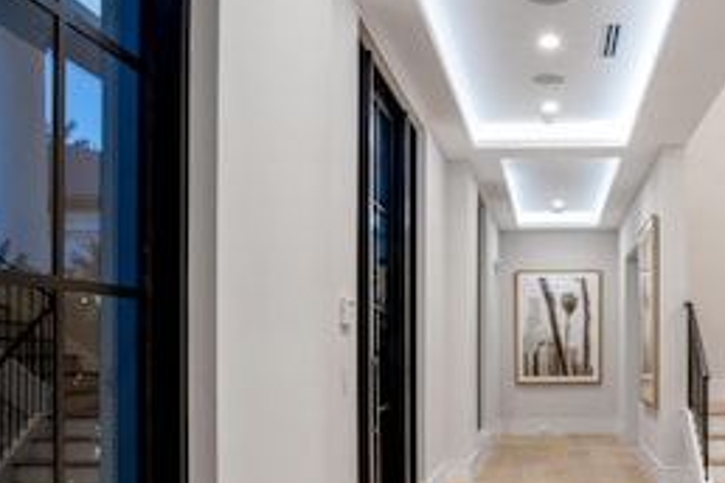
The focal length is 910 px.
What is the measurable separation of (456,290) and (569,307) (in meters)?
4.22

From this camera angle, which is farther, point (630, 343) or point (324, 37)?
point (630, 343)

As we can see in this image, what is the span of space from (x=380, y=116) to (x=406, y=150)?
61 centimetres

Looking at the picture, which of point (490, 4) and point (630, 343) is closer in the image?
point (490, 4)

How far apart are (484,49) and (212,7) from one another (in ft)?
11.1

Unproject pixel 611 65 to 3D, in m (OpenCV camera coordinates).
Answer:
(1.51, -1.07, 5.52)

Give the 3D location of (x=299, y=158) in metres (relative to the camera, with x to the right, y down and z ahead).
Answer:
(-0.16, -0.23, 2.77)

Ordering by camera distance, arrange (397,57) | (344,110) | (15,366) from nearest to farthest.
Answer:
(15,366), (344,110), (397,57)

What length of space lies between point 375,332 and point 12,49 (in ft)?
11.8

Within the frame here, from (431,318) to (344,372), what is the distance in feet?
8.24

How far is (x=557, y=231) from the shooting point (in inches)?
459

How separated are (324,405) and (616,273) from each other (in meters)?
9.13

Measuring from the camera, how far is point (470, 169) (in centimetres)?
781

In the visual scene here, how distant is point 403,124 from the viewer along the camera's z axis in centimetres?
591

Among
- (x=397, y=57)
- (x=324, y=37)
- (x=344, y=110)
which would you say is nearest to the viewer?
(x=324, y=37)

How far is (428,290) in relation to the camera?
21.4 feet

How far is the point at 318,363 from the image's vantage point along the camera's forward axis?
288cm

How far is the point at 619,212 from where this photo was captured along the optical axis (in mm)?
10061

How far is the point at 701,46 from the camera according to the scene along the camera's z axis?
15.3 feet

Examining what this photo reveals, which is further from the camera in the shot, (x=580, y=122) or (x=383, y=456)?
(x=580, y=122)

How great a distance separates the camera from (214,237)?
2.10 metres

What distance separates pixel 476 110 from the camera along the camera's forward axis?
21.9 feet

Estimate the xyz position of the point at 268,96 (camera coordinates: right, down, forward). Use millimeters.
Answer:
(-218, -361, 2521)
